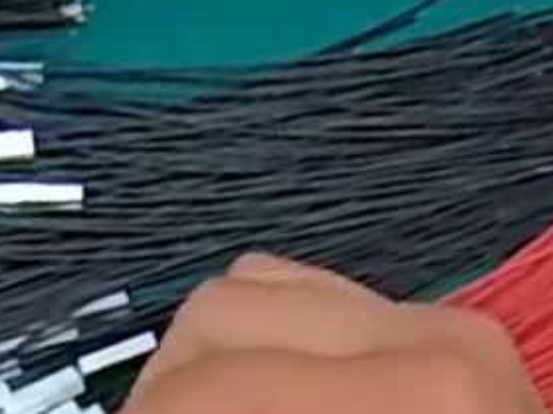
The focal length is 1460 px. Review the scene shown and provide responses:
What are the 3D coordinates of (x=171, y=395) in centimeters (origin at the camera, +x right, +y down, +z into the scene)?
(-2.0, 3.5, 27.5)

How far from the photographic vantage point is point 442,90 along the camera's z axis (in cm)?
39.9

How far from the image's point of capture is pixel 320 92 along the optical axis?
1.312 feet

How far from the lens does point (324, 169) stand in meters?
0.381

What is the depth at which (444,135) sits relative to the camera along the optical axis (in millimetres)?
391

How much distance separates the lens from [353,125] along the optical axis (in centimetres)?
39.0

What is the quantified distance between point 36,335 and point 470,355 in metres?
0.129

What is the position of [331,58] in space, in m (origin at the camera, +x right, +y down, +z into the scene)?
(0.016, -0.043, 0.417)

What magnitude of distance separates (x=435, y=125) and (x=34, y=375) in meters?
0.125

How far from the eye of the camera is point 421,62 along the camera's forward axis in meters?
0.410

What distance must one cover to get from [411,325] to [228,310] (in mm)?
35

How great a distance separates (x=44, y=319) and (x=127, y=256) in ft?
0.086

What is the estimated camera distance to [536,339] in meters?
0.366

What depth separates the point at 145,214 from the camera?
37.1cm

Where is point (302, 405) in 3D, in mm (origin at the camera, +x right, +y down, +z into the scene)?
(5, 35, 262)

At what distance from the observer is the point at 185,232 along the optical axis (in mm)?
372
